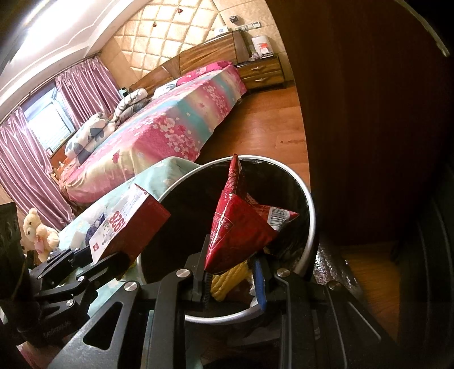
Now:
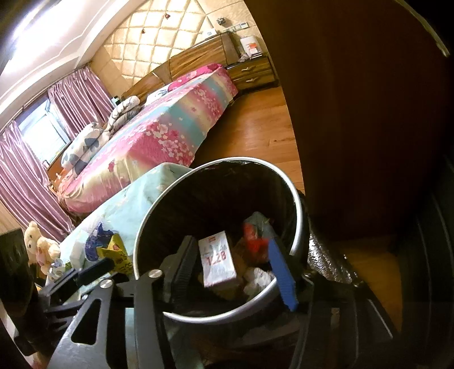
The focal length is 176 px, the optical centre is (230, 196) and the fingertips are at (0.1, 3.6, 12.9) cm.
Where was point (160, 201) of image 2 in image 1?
[167, 195]
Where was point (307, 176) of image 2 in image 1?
[314, 179]
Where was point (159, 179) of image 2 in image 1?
[166, 173]
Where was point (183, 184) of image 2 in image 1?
[193, 180]
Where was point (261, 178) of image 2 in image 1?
[274, 178]
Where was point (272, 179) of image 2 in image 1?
[285, 180]
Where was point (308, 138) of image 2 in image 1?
[317, 139]
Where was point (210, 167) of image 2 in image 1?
[221, 163]
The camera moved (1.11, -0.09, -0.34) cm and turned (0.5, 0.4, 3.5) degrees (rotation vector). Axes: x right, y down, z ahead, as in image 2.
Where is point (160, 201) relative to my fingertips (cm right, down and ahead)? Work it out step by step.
In image 1: (167, 195)
Lens distortion: small
Corrected for the turn = (167, 195) rotated by (-0.5, -0.4, -3.5) degrees = (166, 200)
Disparity in x = 166 − 160 = 6 px, too small to triangulate
Estimated depth ≈ 21.1 cm
Right of the camera ≈ -8.9 cm
Down from the camera ≈ 0.7 cm
Offset = (right, down, depth) − fingertips = (-8.9, 0.7, 21.1) − (0.1, 3.6, 12.9) = (-9.0, -2.9, 8.2) cm
Would closing now pinch that exact spot? no
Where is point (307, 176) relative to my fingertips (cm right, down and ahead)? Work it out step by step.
In image 1: (314, 179)
Lens distortion: small
Corrected for the turn = (314, 179) rotated by (-0.5, -0.4, -3.5) degrees = (311, 176)
Disparity in x = 311 − 307 = 4 px, too small to triangulate
Estimated depth ≈ 31.0 cm
Right of the camera ≈ 14.6 cm
Down from the camera ≈ -3.6 cm
Offset = (right, down, depth) − fingertips = (14.6, -3.6, 31.0) − (0.1, 3.6, 12.9) = (14.5, -7.2, 18.1) cm
Would closing now pinch that exact spot? no
